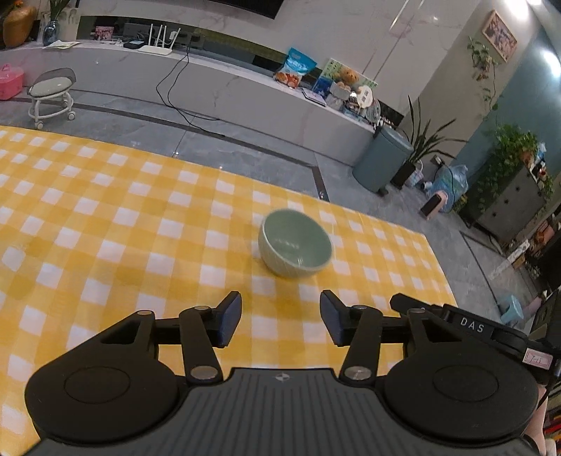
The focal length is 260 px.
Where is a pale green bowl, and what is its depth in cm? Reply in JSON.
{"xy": [295, 244], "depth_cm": 34.8}
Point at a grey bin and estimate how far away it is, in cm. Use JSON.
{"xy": [382, 161], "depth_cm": 142.6}
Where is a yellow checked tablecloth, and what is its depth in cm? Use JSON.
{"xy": [105, 228], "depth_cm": 25.5}
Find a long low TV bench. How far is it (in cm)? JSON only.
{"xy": [210, 84], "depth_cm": 122.3}
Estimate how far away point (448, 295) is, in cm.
47.1
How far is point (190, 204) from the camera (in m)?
0.34
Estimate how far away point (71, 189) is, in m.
0.26
